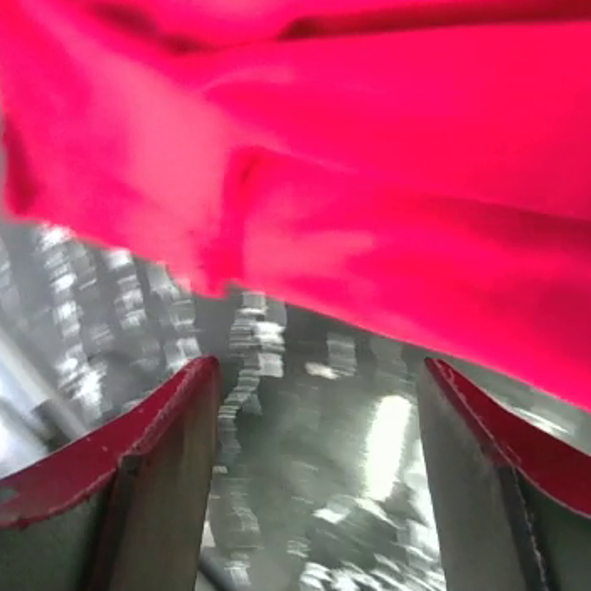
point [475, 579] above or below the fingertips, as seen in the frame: below
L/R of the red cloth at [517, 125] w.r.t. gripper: right
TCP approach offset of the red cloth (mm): 37
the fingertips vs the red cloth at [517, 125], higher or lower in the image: lower
